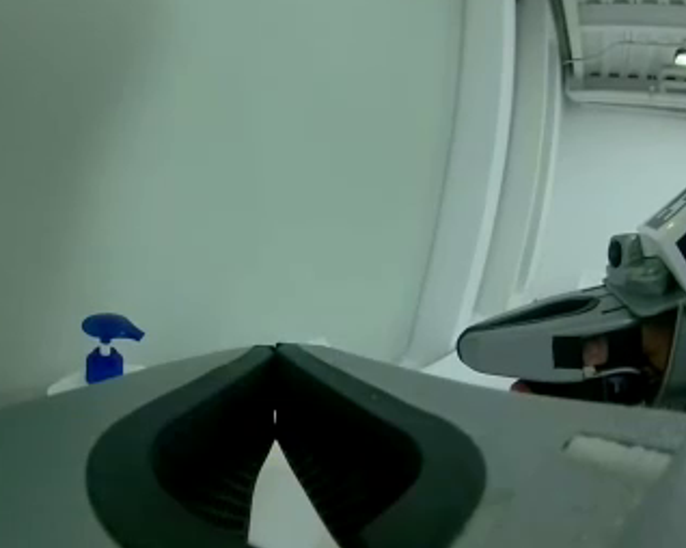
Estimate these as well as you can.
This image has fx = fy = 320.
Input: the surface at x=533, y=365 or the surface at x=464, y=87 nearer to camera
[A] the surface at x=464, y=87
[B] the surface at x=533, y=365
Output: B
Input: what depth is the surface at x=227, y=18 at
[A] 26.0 centimetres
[B] 38.2 centimetres
[C] 56.2 centimetres
[D] 17.7 centimetres
Output: B
Input: Using depth, how far is the surface at x=227, y=18 from the surface at x=471, y=359?
[A] 54.3 centimetres
[B] 159.9 centimetres
[C] 111.5 centimetres
[D] 77.8 centimetres
Output: A
Input: Depth comparison between the surface at x=365, y=294 and the surface at x=229, y=87: which is farther?
[A] the surface at x=229, y=87
[B] the surface at x=365, y=294
Output: B
